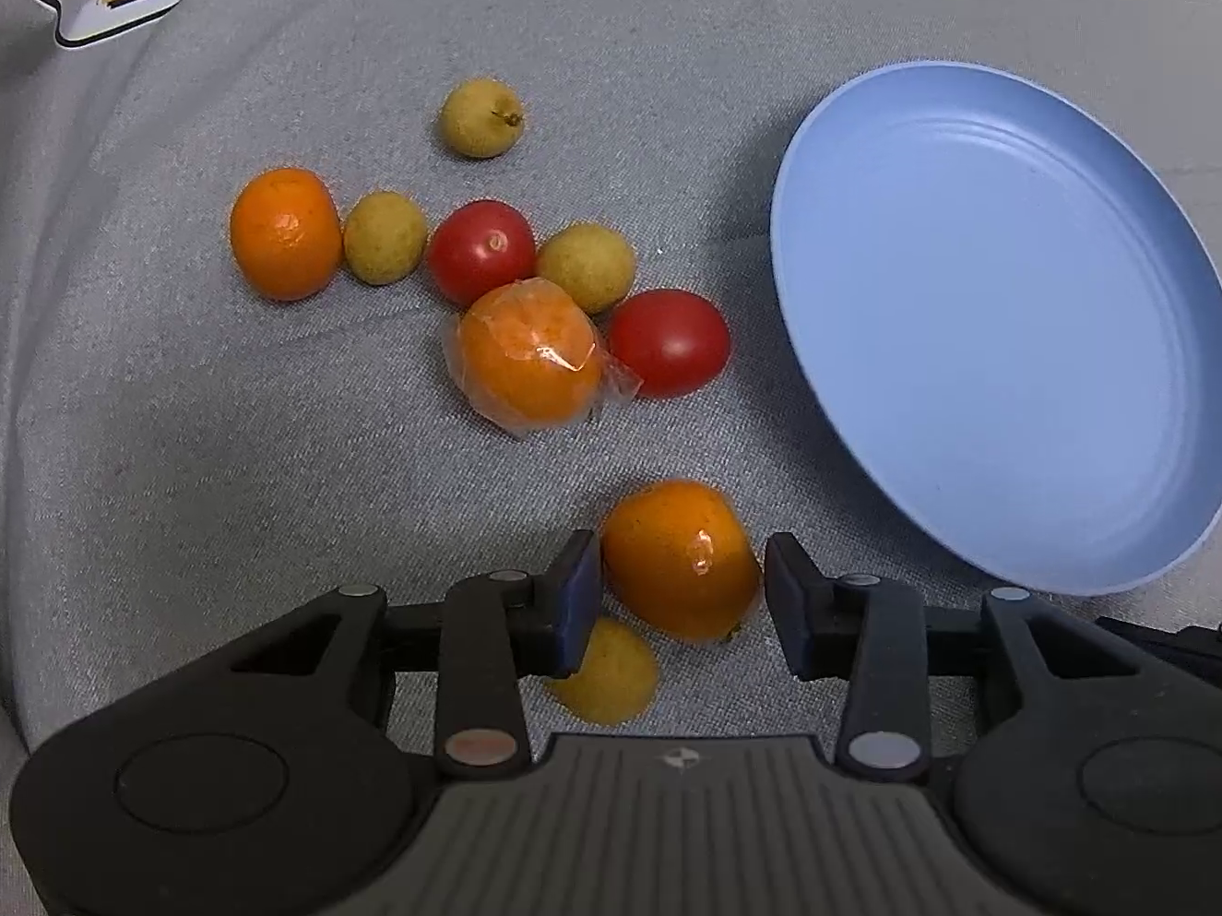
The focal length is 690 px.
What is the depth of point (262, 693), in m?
0.06
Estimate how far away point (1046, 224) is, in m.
0.24
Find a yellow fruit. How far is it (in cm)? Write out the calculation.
Location: (585, 257)
Endpoints: (554, 236), (627, 292)
Span in the image = sqrt((627 - 554)^2 + (292 - 236)^2) = 92 px
Physical span ≈ 2.6 cm
Depth = focal length * physical span / span in the image = 690 * 2.6 / 92 = 19.5 cm
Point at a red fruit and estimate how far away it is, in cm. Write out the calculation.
Location: (482, 249)
Endpoints: (430, 272), (529, 226)
Span in the image = sqrt((529 - 430)^2 + (272 - 226)^2) = 109 px
Physical span ≈ 3.0 cm
Depth = focal length * physical span / span in the image = 690 * 3.0 / 109 = 19.0 cm
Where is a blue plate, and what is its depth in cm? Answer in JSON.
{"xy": [1005, 308], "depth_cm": 22.3}
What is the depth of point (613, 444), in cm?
19.1
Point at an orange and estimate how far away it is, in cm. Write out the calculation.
Location: (677, 549)
Endpoints: (651, 485), (707, 641)
Span in the image = sqrt((707 - 651)^2 + (641 - 485)^2) = 166 px
Physical span ≈ 3.9 cm
Depth = focal length * physical span / span in the image = 690 * 3.9 / 166 = 16.2 cm
